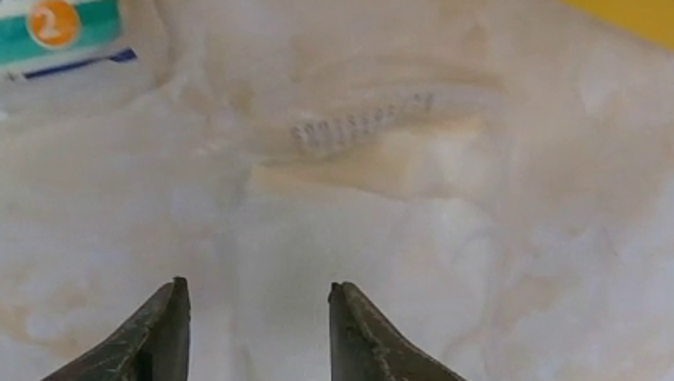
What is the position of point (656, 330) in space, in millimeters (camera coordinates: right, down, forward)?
(111, 49, 262)

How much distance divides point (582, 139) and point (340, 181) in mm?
94

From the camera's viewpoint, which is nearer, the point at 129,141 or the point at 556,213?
the point at 129,141

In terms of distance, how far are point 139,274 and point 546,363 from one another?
13.9cm

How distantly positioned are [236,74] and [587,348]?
15.4 cm

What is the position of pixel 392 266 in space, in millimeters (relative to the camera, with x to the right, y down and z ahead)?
(14, 20, 190)

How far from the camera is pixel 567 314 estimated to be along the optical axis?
0.800 feet

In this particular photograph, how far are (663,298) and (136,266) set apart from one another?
18.3 centimetres

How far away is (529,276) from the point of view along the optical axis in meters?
0.234

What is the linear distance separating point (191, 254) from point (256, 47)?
0.184ft

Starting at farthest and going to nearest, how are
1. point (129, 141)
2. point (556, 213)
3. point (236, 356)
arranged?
point (556, 213)
point (236, 356)
point (129, 141)

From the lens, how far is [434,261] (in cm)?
19.8

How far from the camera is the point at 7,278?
0.169m

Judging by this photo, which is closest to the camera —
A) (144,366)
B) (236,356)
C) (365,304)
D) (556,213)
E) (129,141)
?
(144,366)

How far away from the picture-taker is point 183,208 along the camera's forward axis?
0.184m

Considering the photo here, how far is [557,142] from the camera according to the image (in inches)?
8.97

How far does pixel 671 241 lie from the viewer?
0.256 meters

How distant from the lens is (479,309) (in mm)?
210

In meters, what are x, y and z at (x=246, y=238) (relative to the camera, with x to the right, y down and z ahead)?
(-0.023, 0.012, 0.180)

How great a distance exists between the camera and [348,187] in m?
0.178

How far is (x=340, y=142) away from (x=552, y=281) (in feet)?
0.313

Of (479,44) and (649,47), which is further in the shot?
(649,47)

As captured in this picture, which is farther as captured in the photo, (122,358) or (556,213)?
(556,213)
